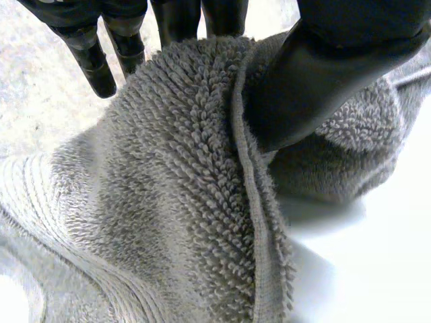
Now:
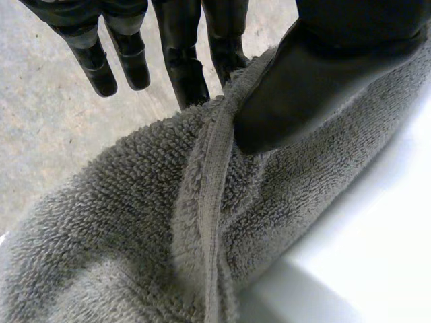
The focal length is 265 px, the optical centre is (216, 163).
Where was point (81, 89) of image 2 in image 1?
[47, 75]
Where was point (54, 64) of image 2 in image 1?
[16, 49]
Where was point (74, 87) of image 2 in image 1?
[39, 73]
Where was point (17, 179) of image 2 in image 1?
out of view
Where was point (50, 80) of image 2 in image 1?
[13, 65]
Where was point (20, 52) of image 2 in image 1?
out of view
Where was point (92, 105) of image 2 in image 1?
[59, 92]
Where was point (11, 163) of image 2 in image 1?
out of view
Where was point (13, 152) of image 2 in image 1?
out of view
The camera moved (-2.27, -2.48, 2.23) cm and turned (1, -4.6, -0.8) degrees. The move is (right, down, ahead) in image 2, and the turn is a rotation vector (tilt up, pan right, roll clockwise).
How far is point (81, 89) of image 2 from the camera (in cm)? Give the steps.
In image 1: (47, 75)
Lens distortion: small
With the camera's turn undone = (47, 75) rotated by (-1, 4.6, 0.8) degrees = (77, 82)
Disparity in y = 82 - 89 = -7 px, too small to triangulate
Depth ≈ 61.0 cm
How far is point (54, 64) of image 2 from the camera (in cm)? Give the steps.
In image 1: (16, 49)
Lens distortion: small
With the camera's turn undone = (16, 49) rotated by (-1, 4.6, 0.8) degrees = (50, 58)
Disparity in y = 58 - 64 = -6 px, too small to triangulate
Depth ≈ 57.7 cm
